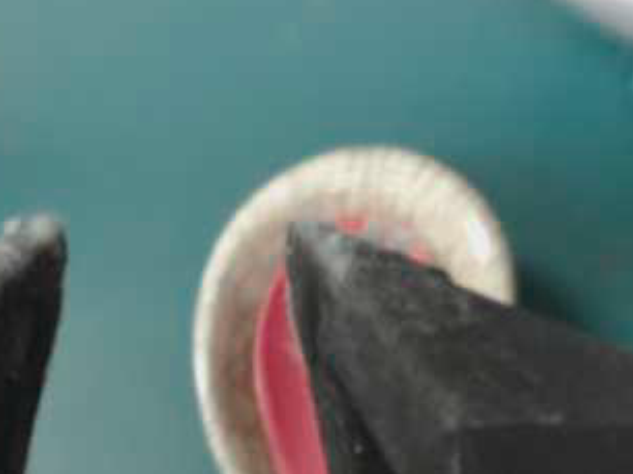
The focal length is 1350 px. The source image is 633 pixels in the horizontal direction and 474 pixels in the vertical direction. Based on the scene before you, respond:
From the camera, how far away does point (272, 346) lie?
0.890ft

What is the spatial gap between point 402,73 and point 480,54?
0.76 inches

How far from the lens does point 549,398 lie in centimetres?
9.3

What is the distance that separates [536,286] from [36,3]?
16.6 centimetres

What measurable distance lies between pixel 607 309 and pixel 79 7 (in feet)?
0.55

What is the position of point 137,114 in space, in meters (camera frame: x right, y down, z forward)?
(-0.046, -0.031, 0.342)

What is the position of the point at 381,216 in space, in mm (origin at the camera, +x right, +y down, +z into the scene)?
(14, -4, 283)

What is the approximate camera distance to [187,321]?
306 millimetres

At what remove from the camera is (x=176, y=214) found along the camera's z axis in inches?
12.70

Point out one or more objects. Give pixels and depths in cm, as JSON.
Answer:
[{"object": "spoon", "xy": [305, 448], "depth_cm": 25.7}]

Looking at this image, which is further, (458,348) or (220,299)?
(220,299)

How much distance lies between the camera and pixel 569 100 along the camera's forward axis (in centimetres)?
31.9

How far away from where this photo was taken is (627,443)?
0.09 m

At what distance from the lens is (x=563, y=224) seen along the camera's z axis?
30.1cm

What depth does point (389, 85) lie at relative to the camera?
0.33m

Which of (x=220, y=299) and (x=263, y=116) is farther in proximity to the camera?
(x=263, y=116)

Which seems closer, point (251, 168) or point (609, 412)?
point (609, 412)

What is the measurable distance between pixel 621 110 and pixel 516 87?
2.5 centimetres
